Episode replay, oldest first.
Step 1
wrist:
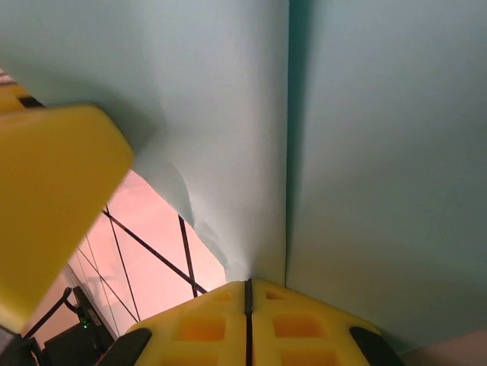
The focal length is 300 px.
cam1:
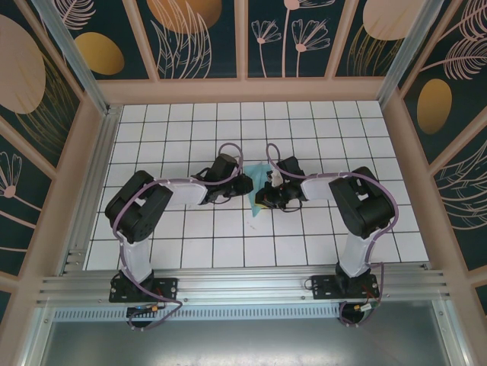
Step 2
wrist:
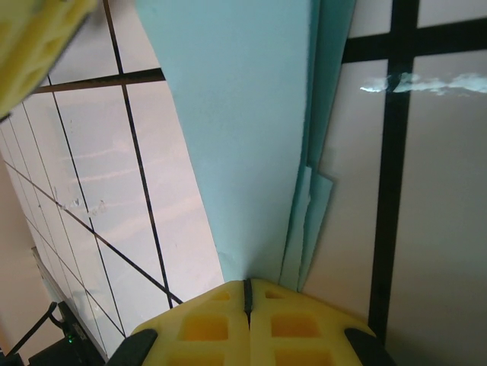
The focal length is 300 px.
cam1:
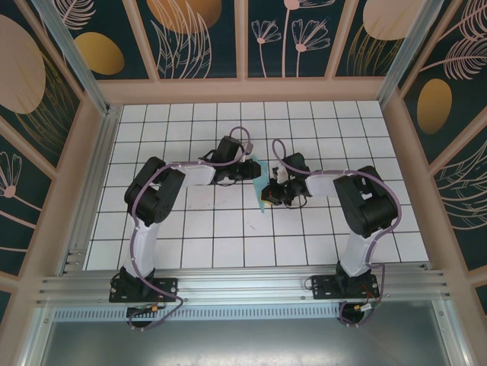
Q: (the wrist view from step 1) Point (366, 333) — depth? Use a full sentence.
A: Point (366, 333) is at a depth of 0.061 metres.
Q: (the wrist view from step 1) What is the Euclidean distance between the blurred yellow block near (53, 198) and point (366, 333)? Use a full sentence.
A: The blurred yellow block near (53, 198) and point (366, 333) sit about 0.065 metres from each other.
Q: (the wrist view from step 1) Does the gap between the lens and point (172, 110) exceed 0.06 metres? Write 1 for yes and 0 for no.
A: 1
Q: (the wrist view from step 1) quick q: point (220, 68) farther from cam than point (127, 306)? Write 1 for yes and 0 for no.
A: 0
